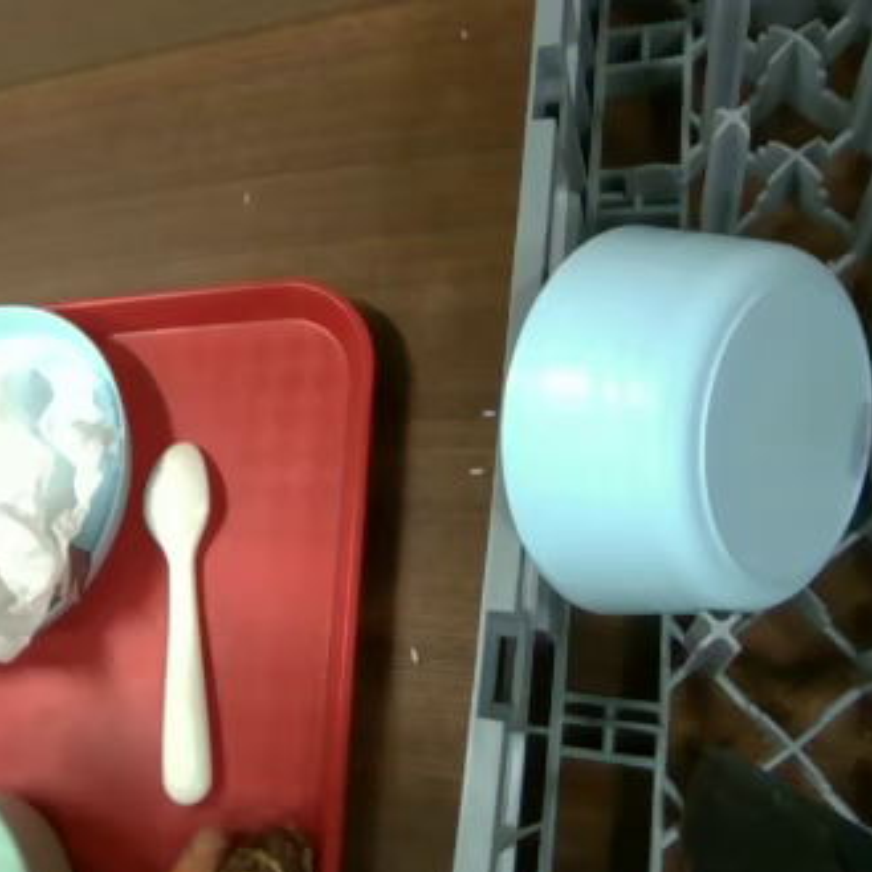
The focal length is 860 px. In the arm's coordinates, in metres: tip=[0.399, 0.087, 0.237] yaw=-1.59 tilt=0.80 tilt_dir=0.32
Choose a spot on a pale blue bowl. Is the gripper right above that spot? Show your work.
Pale blue bowl: pixel (3, 327)
Going straight down, the gripper lands at: (497, 773)
Gap right in the image ≈ -0.251 m
Gap up in the image ≈ 0.212 m
Image right, in the arm's axes = (cos(yaw), sin(yaw)) = (cos(-1.59), sin(-1.59)) = (-0.019, -1.000)
Image up, in the arm's axes = (-sin(yaw), cos(yaw)) = (1.000, -0.019)
Move = gap right * image right + gap up * image up = -0.251 * (-0.019, -1.000) + 0.212 * (1.000, -0.019) = (0.217, 0.247) m
New position = tip + move = (0.399, 0.087) + (0.217, 0.247) = (0.616, 0.334) m
Length of the move = sqrt(0.217^2 + 0.247^2) = 0.329 m
Lined up (within 0.02 m)? 0.329 >= 0.02, so no
